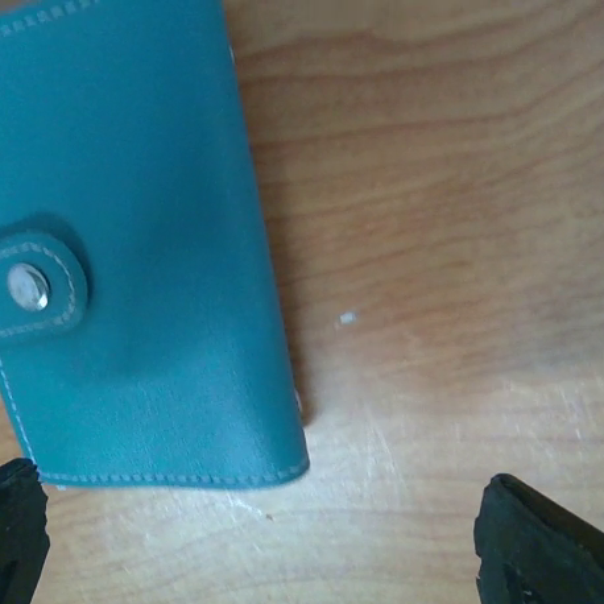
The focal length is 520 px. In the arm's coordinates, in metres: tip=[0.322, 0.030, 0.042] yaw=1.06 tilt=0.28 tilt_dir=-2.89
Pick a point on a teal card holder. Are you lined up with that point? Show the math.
Teal card holder: at (78, 131)
Going straight down, the gripper lands at: (280, 445)
Offset right in the image ≈ -0.039 m
Offset up in the image ≈ 0.065 m
Image right, in the arm's axes = (cos(yaw), sin(yaw)) = (cos(1.06), sin(1.06)) = (0.489, 0.872)
Image up, in the arm's axes = (-sin(yaw), cos(yaw)) = (-0.872, 0.489)
Move = offset right × image right + offset up × image up = -0.039 × (0.489, 0.872) + 0.065 × (-0.872, 0.489) = (-0.076, -0.002) m
Goal = tip + move = (0.322, 0.030) + (-0.076, -0.002) = (0.246, 0.028) m
Distance to move = √((-0.076)² + (-0.002)²) = 0.076 m
Lined up (within 0.02 m)? 0.076 ≥ 0.02, so no
